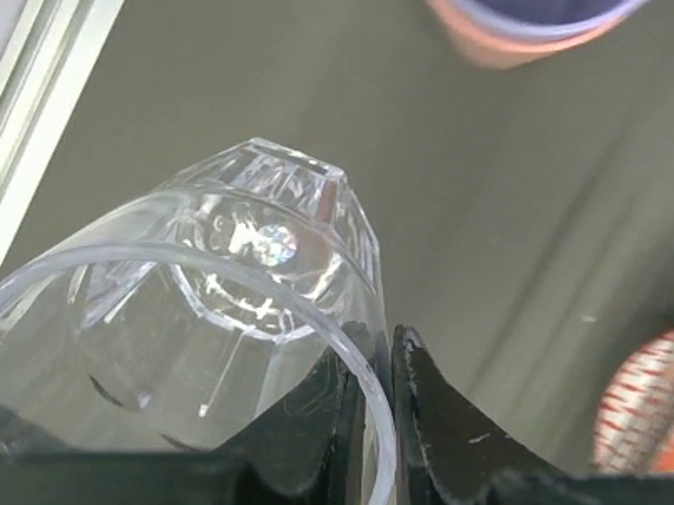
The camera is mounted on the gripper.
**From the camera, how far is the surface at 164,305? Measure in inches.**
7.6 in

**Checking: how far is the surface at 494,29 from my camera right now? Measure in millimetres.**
216 mm

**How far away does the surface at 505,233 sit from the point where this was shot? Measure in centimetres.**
35.9 cm

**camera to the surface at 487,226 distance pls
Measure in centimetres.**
36.0 cm

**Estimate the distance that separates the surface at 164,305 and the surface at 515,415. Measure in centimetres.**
24.7 cm

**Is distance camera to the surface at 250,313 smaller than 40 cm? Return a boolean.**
true

